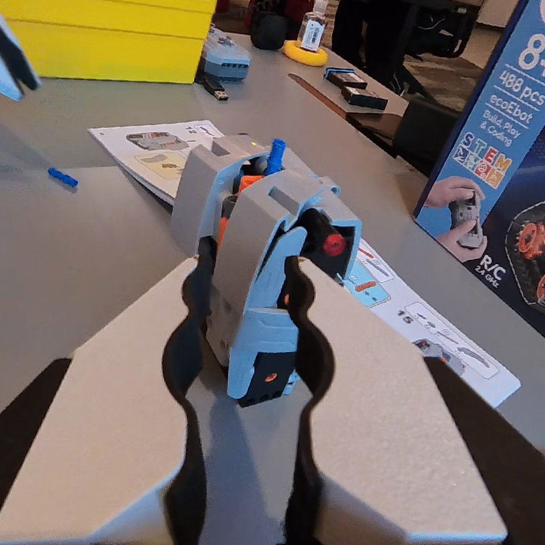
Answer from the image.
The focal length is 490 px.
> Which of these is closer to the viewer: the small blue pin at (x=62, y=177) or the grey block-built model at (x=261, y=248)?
the grey block-built model
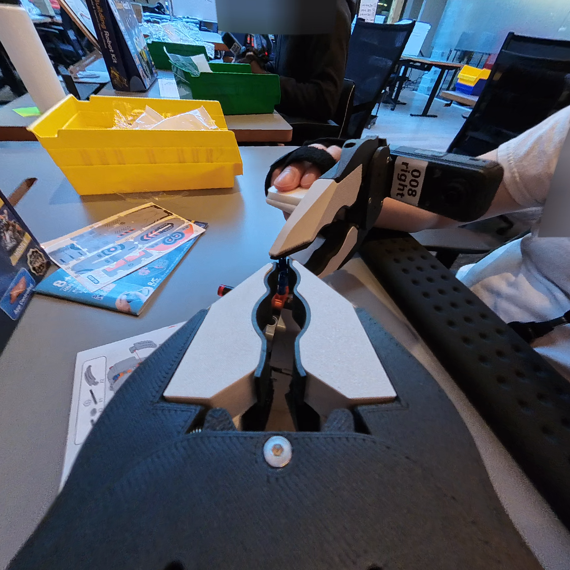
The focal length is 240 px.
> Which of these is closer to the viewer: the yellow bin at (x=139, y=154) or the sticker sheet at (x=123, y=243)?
the sticker sheet
